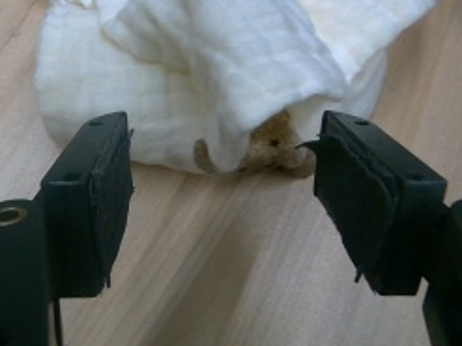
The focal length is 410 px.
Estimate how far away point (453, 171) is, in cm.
14.8
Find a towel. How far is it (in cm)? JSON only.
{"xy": [221, 27], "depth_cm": 9.1}
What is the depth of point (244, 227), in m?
0.130
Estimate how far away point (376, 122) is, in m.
0.154
